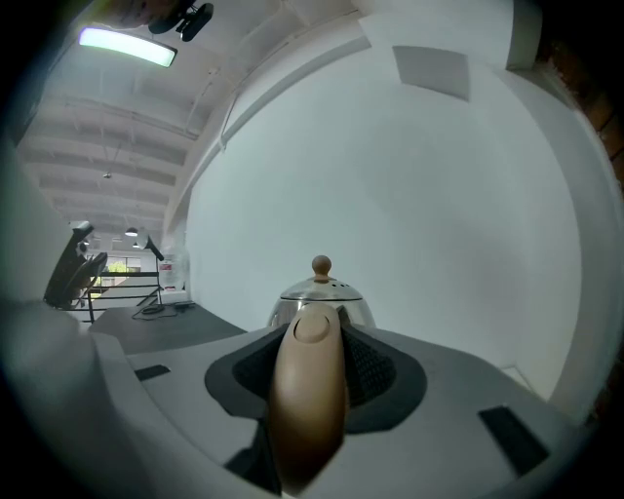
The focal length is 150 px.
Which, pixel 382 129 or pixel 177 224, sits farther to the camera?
pixel 177 224

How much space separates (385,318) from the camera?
0.299m

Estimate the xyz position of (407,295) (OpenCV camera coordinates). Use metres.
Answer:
(0.207, 0.095, 0.279)

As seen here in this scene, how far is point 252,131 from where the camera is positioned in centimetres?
74.1

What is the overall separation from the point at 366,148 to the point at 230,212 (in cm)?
73.9

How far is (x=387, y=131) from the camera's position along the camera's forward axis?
0.309 metres

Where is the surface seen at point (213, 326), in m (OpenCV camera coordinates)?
(-0.511, 0.389, 0.631)

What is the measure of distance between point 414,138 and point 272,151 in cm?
56.9

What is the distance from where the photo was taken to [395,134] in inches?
11.71

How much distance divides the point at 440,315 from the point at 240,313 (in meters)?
0.749

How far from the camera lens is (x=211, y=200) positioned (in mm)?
996

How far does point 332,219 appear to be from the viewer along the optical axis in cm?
39.5

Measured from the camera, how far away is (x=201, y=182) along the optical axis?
1.282m

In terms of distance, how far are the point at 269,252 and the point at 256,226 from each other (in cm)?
14.5

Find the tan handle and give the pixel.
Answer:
(309, 391)

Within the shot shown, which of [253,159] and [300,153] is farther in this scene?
[253,159]

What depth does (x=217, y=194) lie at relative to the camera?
91.3 cm

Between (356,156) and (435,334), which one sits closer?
(435,334)
